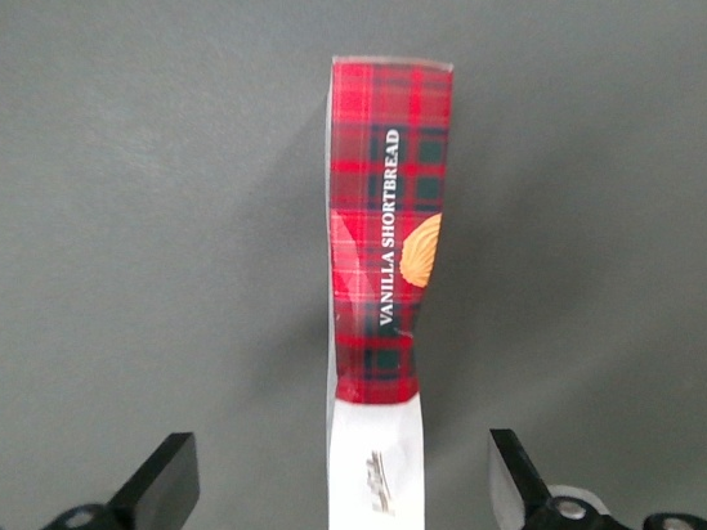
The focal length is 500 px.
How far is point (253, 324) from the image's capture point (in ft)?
0.922

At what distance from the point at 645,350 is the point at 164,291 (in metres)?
0.294

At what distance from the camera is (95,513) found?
0.350 ft

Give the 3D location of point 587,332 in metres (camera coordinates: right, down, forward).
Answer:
(0.146, 0.042, 0.302)

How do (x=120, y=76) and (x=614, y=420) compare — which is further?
(x=614, y=420)

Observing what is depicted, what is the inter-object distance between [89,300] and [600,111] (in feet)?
0.975

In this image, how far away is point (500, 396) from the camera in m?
0.306

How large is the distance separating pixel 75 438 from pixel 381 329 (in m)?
0.208

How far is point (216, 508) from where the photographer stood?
11.96 inches

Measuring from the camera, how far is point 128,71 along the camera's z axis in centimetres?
24.8

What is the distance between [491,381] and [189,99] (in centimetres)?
23.2

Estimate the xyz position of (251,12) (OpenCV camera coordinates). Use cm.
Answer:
(-4.9, -12.3, 24.7)

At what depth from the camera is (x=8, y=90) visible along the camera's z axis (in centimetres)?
24.6

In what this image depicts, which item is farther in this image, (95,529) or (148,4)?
(148,4)

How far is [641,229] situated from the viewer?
0.291 metres

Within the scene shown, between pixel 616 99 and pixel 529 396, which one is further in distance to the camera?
pixel 529 396

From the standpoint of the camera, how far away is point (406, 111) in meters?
0.170
